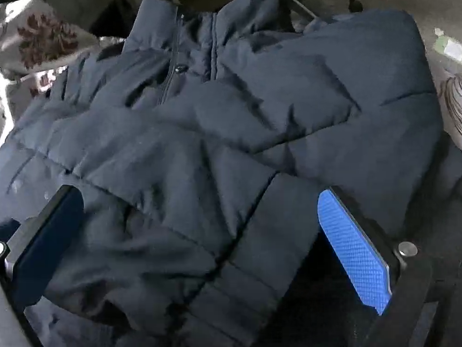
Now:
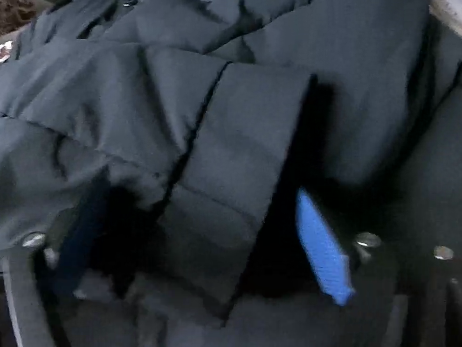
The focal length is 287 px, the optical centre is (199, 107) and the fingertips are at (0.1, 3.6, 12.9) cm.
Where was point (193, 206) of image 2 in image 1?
[235, 278]
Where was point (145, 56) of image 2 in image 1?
[206, 151]
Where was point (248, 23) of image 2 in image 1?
[294, 133]
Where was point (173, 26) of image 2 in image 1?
[229, 123]
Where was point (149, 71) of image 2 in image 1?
[210, 166]
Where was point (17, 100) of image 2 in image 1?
[83, 161]
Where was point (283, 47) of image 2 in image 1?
[319, 159]
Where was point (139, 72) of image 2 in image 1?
[201, 165]
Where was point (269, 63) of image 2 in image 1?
[307, 173]
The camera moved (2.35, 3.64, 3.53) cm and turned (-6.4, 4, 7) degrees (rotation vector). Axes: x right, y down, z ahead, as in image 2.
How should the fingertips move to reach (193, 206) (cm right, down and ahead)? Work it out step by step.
Match in image 1: (235, 278)
Lens distortion: too large to triangulate
Depth by eye ≈ 10.4 cm
Right of the camera ≈ -0.2 cm
Down from the camera ≈ 3.8 cm
Offset = (right, down, depth) − fingertips = (-0.2, 3.8, 10.4) − (0.1, 3.6, 12.9) = (-0.3, 0.2, -2.5) cm
Between the fingers? yes
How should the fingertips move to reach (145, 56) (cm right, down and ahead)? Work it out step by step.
Match in image 1: (206, 151)
Lens distortion: small
Without the rotation = (206, 151) rotated by (6.4, -4, -7) degrees = (189, 119)
Shift in y = 119 − 56 = 63 px
Pixels from centre = 119 − 107 = 12 px
Depth = (focal length × move down − pixels from centre × move ahead) / shift = (287 × 3.64 − 12 × 3.53) / 63 = (1044.68 − 42.36) / 63 = 1002.32 / 63 = 15.9 cm
Right of the camera = (x − centre x) × depth / focal length = (145 − 199) × 15.9 / 287 = -3.0 cm
Down from the camera = (y − centre y) × depth / focal length = (56 − 107) × 15.9 / 287 = -2.8 cm
Offset = (right, down, depth) − fingertips = (-3.0, -2.8, 15.9) − (0.1, 3.6, 12.9) = (-3.1, -6.4, 3.0) cm
Between the fingers? no
